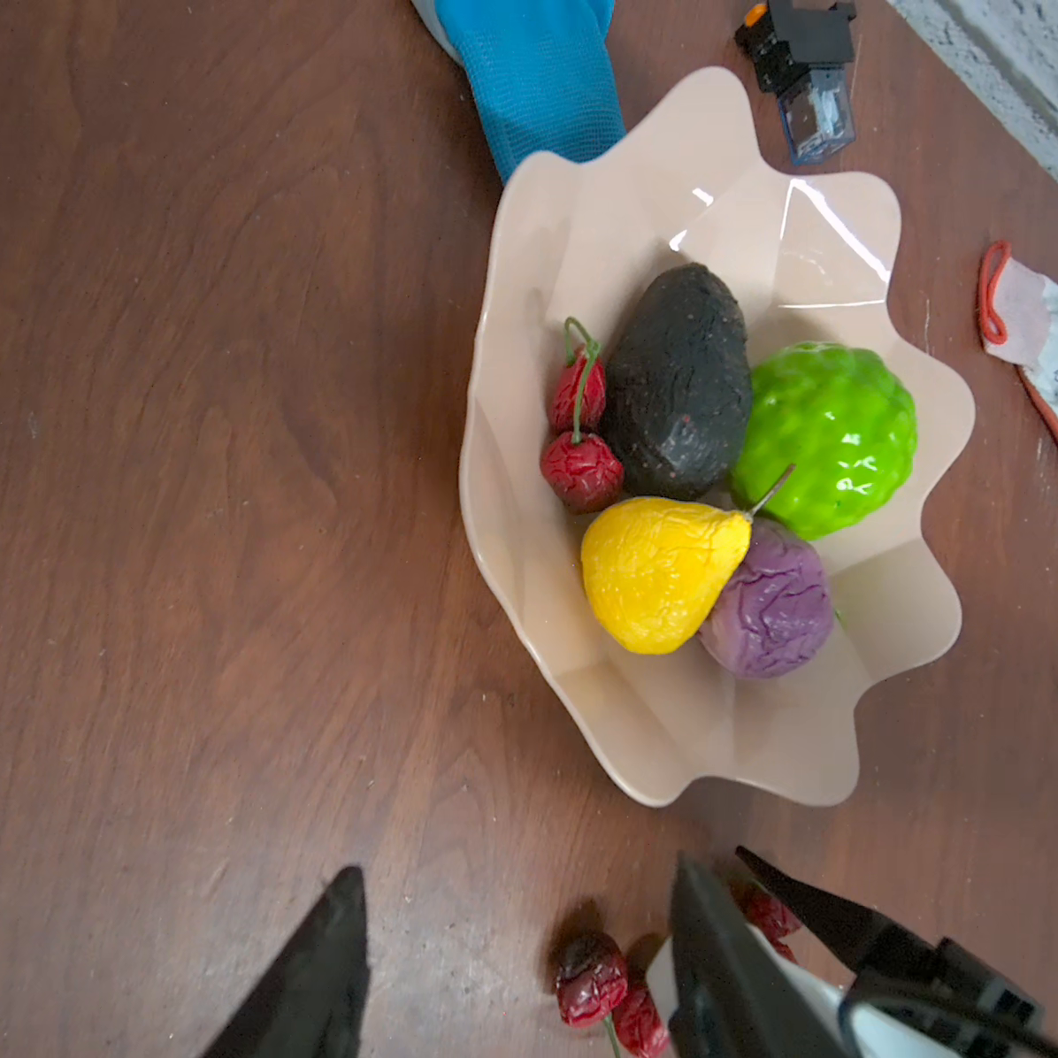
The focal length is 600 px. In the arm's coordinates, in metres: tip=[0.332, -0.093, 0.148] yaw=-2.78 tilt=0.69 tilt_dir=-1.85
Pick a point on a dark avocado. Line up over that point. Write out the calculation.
Dark avocado: at (676, 417)
Going straight down, the gripper lands at: (351, 725)
Gap right in the image ≈ 0.101 m
Gap up in the image ≈ 0.102 m
Image right, in the arm's axes = (cos(yaw), sin(yaw)) = (cos(-2.78), sin(-2.78)) = (-0.935, -0.354)
Image up, in the arm's axes = (-sin(yaw), cos(yaw)) = (0.354, -0.935)
Move = gap right × image right + gap up × image up = 0.101 × (-0.935, -0.354) + 0.102 × (0.354, -0.935) = (-0.058, -0.131) m
Goal = tip + move = (0.332, -0.093) + (-0.058, -0.131) = (0.274, -0.224) m
Distance to move = √((-0.058)² + (-0.131)²) = 0.143 m
Lined up already (within 0.02 m)? 0.143 ≥ 0.02, so no
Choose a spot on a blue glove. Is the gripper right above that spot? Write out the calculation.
Blue glove: at (529, 46)
Going straight down, the gripper lands at: (351, 725)
Gap right in the image ≈ 0.061 m
Gap up in the image ≈ 0.249 m
Image right, in the arm's axes = (cos(yaw), sin(yaw)) = (cos(-2.78), sin(-2.78)) = (-0.935, -0.354)
Image up, in the arm's axes = (-sin(yaw), cos(yaw)) = (0.354, -0.935)
Move = gap right × image right + gap up × image up = 0.061 × (-0.935, -0.354) + 0.249 × (0.354, -0.935) = (0.031, -0.254) m
Goal = tip + move = (0.332, -0.093) + (0.031, -0.254) = (0.363, -0.347) m
Distance to move = √(0.031² + (-0.254)²) = 0.256 m
Lined up (within 0.02 m)? 0.256 ≥ 0.02, so no
